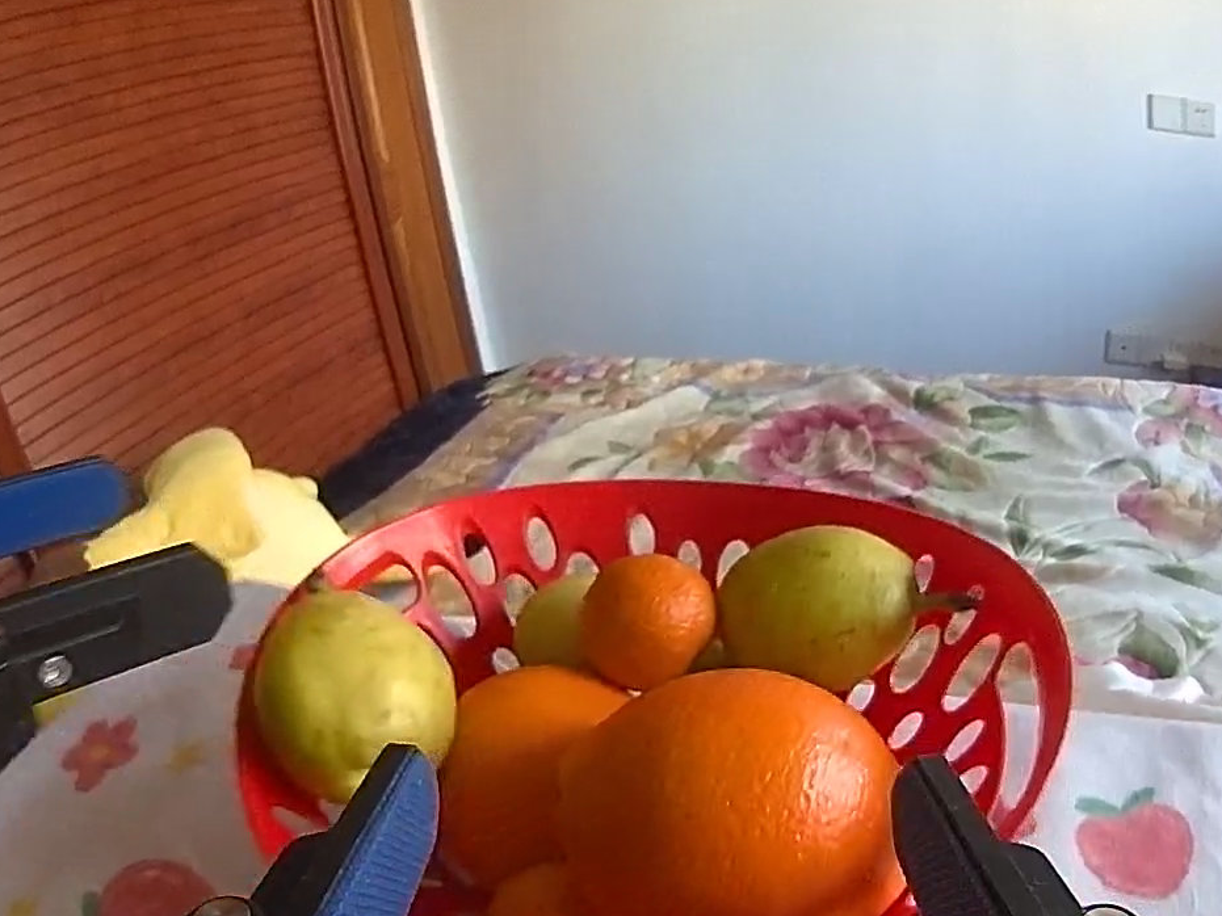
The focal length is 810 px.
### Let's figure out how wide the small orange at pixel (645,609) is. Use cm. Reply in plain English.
The small orange at pixel (645,609) measures 4.2 centimeters across.

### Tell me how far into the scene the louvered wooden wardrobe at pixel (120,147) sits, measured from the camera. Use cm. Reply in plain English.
From where the picture was taken, the louvered wooden wardrobe at pixel (120,147) is about 71.4 centimeters away.

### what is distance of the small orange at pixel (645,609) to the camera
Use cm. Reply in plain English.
Measured from the camera, the small orange at pixel (645,609) is 25.2 centimeters away.

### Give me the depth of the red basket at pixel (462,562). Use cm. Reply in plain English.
From the viewpoint of this photo, the red basket at pixel (462,562) is 31.5 centimeters away.

